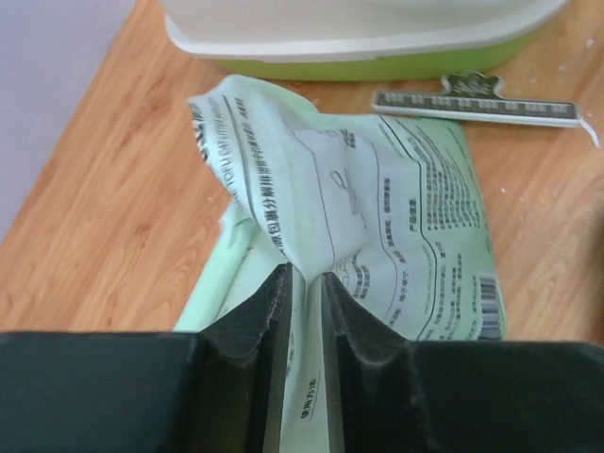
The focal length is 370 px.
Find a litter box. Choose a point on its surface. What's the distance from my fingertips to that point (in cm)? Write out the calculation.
Where the fingertips would meet: at (306, 275), depth ≈ 14.9 cm
Litter box: at (309, 40), depth ≈ 28.7 cm
Ahead = object depth - fingertip depth = 28.7 - 14.9 = 13.8 cm
Right of the fingertips ≈ 0.2 cm
Down from the fingertips ≈ -16.7 cm
Total distance = sqrt(ahead^2 + right^2 + down^2) = sqrt(13.8^2 + 0.2^2 + (-16.7)^2) = 21.7 cm
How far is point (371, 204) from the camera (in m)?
0.193
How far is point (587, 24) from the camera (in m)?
0.289
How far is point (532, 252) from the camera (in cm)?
27.2
